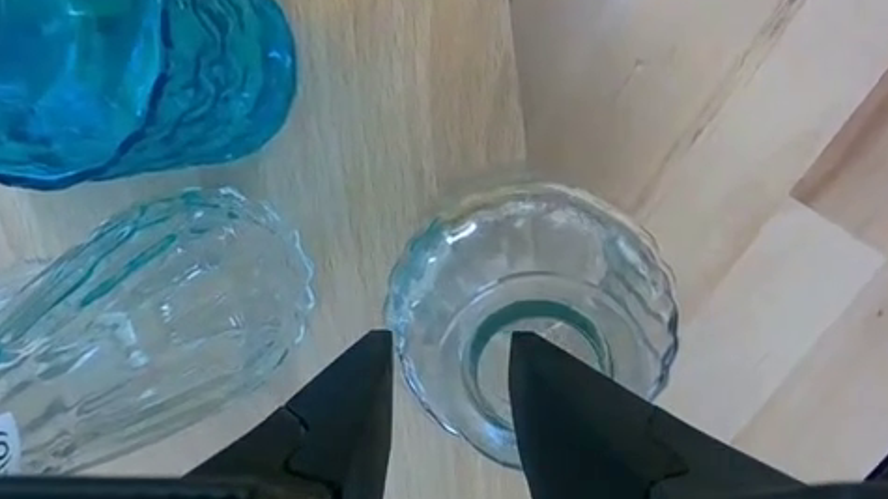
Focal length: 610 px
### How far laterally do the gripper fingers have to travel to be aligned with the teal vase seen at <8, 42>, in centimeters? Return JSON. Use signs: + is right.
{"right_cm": -7.5}

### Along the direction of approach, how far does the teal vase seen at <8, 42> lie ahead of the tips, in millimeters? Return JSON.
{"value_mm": 7}

